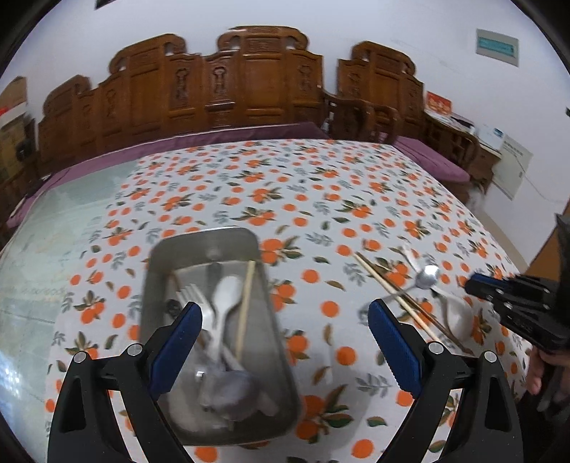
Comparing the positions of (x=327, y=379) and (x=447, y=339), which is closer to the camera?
(x=327, y=379)

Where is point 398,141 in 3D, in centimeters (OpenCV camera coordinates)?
(66.8, -54.3, 110.8)

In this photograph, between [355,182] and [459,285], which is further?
[355,182]

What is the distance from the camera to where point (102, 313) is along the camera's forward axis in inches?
7.62

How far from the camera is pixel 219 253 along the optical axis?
260 millimetres

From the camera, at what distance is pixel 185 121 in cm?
104.7

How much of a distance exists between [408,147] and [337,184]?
0.91 m

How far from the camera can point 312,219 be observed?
0.35 m

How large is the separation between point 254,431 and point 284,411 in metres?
0.03

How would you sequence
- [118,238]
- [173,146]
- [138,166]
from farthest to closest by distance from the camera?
[173,146]
[138,166]
[118,238]

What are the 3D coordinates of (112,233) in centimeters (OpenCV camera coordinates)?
(-30.5, -0.1, 30.3)

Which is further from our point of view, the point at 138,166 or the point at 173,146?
the point at 173,146

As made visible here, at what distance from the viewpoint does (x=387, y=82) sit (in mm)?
1116

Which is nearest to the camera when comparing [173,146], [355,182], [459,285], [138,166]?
[459,285]

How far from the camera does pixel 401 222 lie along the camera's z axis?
357mm

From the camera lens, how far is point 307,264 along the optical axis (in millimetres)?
277

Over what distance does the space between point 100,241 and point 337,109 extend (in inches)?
42.16

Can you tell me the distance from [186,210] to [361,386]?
1.175 feet

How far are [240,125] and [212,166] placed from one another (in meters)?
0.79

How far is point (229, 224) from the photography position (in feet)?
1.08

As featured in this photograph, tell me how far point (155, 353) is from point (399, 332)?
0.10 meters

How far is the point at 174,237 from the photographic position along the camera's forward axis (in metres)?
0.23

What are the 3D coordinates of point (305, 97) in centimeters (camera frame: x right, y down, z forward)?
(11.8, -78.1, 111.9)
